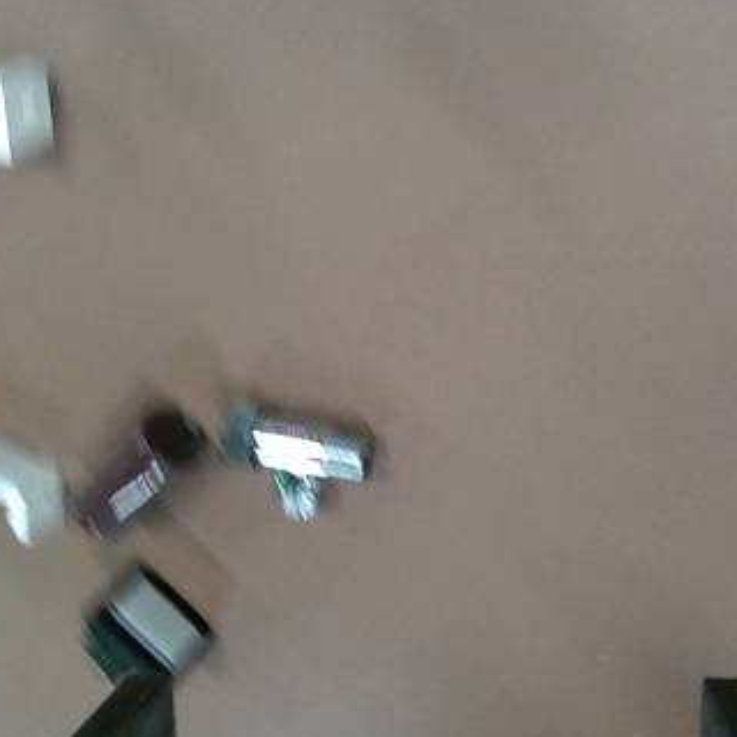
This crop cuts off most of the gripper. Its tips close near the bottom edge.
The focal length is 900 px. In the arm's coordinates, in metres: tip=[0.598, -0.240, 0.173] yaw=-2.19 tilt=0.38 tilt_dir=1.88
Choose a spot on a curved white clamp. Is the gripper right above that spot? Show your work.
Curved white clamp: at (3, 127)
Going straight down, the gripper lands at: (574, 382)
Offset right in the image ≈ -0.202 m
Offset up in the image ≈ 0.091 m
Image right, in the arm's axes = (cos(yaw), sin(yaw)) = (cos(-2.19), sin(-2.19)) = (-0.580, -0.814)
Image up, in the arm's axes = (-sin(yaw), cos(yaw)) = (0.814, -0.580)
Move = offset right × image right + offset up × image up = -0.202 × (-0.580, -0.814) + 0.091 × (0.814, -0.580) = (0.191, 0.112) m
New position = tip + move = (0.598, -0.240) + (0.191, 0.112) = (0.789, -0.128) m
Distance to move = √(0.191² + 0.112²) = 0.221 m
Lined up (within 0.02 m)? 0.221 ≥ 0.02, so no
